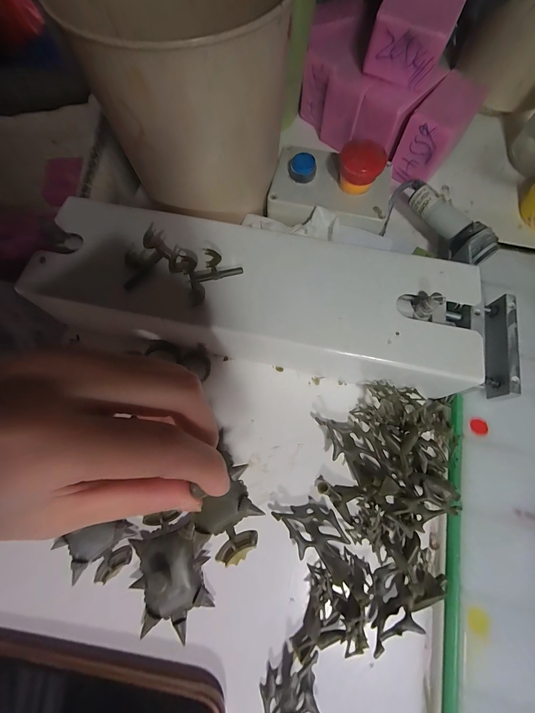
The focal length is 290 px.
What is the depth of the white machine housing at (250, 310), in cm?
18.0
